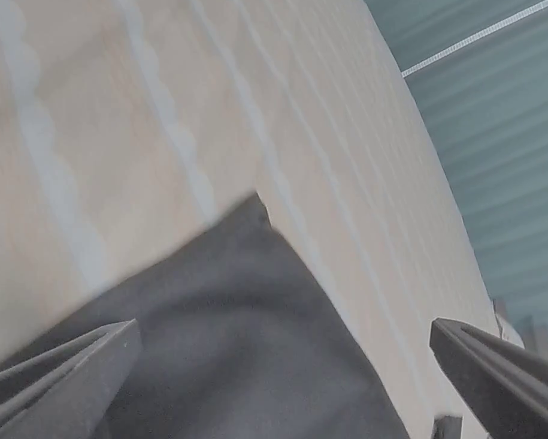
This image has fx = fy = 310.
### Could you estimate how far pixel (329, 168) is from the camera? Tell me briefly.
Seen from the camera, pixel (329, 168) lies at a depth of 31.6 cm.

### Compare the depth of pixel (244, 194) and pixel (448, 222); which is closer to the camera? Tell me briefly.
Of pixel (244, 194) and pixel (448, 222), the one in front from the camera's view is pixel (244, 194).

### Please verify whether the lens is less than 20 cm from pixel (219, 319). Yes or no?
yes

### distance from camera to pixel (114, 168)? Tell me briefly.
The distance from the camera to pixel (114, 168) is 14.1 cm.

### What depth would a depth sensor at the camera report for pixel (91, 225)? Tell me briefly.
In camera coordinates, pixel (91, 225) has a depth of 12.8 cm.

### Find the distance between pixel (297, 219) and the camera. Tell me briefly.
Seen from the camera, pixel (297, 219) lies at a depth of 25.0 cm.

